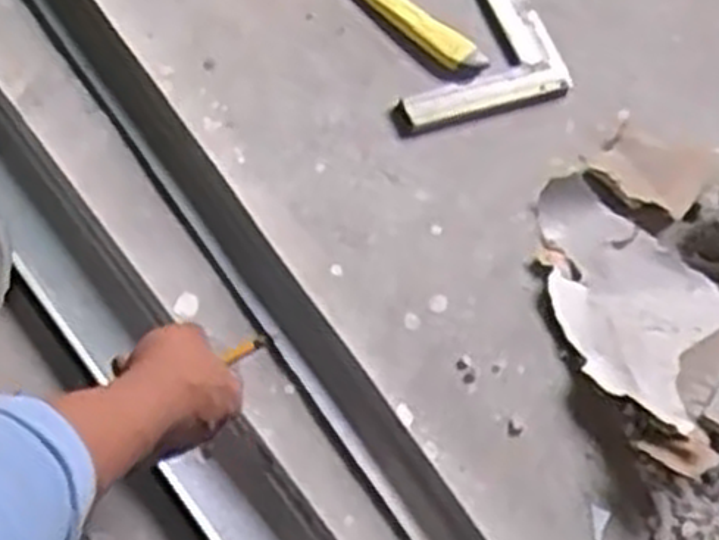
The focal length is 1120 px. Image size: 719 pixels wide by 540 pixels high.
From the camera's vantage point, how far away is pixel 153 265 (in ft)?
2.92

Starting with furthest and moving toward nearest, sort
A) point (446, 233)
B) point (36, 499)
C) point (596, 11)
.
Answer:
1. point (596, 11)
2. point (446, 233)
3. point (36, 499)

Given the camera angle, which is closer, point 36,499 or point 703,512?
point 36,499

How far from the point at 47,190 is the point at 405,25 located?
36.1cm

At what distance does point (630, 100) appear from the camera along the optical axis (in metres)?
1.04

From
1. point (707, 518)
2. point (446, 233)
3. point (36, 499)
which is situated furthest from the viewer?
point (446, 233)

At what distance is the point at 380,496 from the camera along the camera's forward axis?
0.84 m

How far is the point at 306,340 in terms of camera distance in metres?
0.87

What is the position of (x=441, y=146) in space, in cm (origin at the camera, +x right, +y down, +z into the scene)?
(7.2, -10.9, 99.0)

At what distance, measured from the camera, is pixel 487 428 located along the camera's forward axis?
2.865 feet

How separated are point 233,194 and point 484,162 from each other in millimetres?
227

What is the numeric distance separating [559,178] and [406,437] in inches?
10.94

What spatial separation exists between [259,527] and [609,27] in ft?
1.87

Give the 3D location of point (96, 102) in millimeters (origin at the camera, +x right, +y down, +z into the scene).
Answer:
(-227, -145, 954)

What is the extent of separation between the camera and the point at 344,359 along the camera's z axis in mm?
865

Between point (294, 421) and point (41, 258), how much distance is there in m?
0.24

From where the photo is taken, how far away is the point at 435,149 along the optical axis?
98.5cm

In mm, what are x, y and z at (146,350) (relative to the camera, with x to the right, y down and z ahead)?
(-131, 50, 685)

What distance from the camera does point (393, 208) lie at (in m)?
0.95

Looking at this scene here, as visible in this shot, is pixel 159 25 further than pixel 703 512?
Yes

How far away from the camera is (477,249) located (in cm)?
94.2

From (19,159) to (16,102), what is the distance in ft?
0.17
